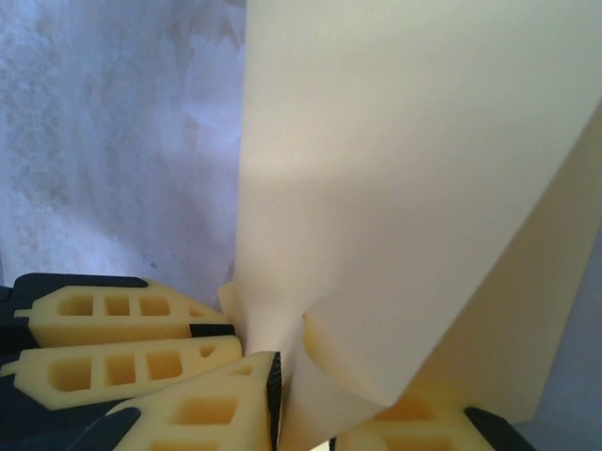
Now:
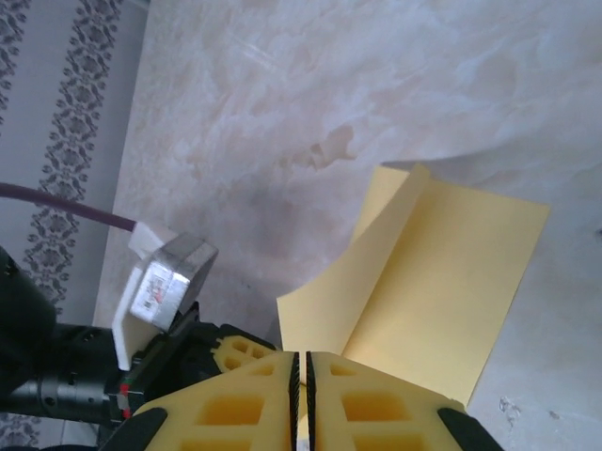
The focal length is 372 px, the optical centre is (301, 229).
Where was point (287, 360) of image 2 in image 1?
on the gripper
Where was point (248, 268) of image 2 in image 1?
[149, 234]
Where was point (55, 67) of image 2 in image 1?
out of view
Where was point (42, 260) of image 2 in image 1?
out of view
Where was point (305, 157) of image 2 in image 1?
[213, 16]
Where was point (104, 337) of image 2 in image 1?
moved
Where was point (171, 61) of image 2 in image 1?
out of view
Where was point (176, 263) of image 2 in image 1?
moved
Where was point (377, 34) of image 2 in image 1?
out of view
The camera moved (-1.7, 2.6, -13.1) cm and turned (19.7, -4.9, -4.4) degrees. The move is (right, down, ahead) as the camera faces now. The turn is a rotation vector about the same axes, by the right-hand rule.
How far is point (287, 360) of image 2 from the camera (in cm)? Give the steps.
In image 1: it moves with the camera, so can't triangulate
Depth ≈ 8.3 cm
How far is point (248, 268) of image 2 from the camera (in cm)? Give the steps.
In image 1: (149, 234)
Lens distortion: small
Without the rotation = (149, 234) rotated by (-19.7, 4.9, 4.4) degrees = (172, 354)
Disparity in y = 354 - 268 = 86 px
Pixels from centre = 354 - 229 = 125 px
Depth = (focal length · move down - pixels from centre · move ahead) / disparity = (372 · 2.6 - 125 · (-13.1)) / 86 = (967.2 - (-1637.5)) / 86 = 2604.7 / 86 = 30.3 cm
